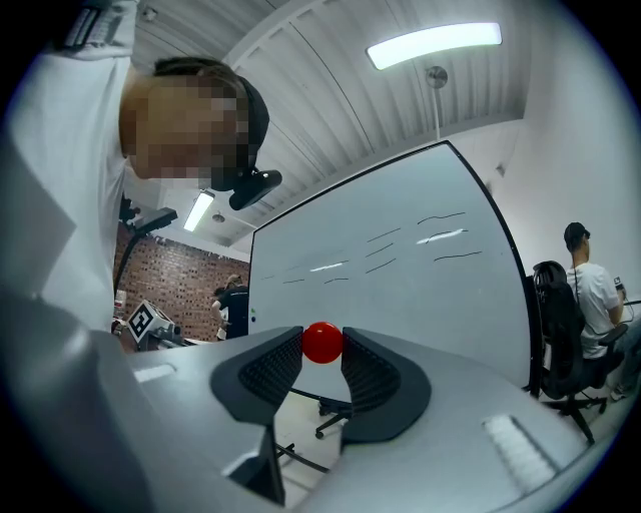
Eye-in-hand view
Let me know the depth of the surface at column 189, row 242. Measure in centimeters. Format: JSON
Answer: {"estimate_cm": 285.6}
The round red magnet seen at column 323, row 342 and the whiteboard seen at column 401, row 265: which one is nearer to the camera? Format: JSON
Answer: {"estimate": "round red magnet"}
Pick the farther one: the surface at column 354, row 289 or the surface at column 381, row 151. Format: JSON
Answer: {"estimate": "surface at column 381, row 151"}
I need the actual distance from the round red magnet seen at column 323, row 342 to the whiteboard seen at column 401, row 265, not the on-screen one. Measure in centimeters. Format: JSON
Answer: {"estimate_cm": 44.4}
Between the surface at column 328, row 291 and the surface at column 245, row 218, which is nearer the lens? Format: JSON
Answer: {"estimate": "surface at column 328, row 291"}
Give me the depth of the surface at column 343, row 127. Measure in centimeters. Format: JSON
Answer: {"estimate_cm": 143.8}
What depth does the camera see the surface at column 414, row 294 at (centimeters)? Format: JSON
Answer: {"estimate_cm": 41.0}
